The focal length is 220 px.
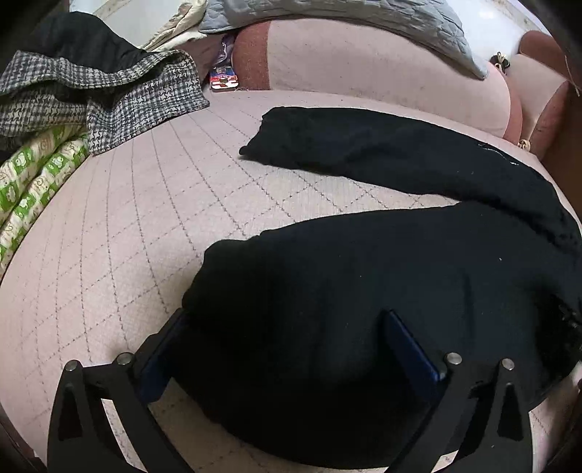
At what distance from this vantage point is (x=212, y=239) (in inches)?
5.53

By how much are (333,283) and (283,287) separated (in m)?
0.025

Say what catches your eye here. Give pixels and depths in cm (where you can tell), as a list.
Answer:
- houndstooth garment [108,98]
- green patterned cloth [36,174]
- pale quilted sofa seat [120,226]: 15.0 cm
- grey quilted blanket [348,8]

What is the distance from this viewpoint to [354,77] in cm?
35.0

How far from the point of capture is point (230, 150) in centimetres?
20.9

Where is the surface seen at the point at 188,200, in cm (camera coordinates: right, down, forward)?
(-8.1, -3.5, 16.4)

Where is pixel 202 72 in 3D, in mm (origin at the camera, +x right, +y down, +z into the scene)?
(-175, -345, 329)

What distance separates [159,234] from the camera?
0.472 ft

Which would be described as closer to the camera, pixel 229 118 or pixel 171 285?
pixel 171 285

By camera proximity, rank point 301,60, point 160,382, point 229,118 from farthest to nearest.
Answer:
1. point 301,60
2. point 229,118
3. point 160,382

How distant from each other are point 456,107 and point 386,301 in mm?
524

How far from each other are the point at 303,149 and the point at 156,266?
0.493 feet

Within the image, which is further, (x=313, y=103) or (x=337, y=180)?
(x=313, y=103)

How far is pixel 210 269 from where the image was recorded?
0.375 feet

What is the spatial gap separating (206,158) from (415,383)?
238 millimetres

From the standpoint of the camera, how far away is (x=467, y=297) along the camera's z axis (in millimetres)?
105

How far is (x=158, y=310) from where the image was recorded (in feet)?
0.360

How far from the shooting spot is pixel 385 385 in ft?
0.271
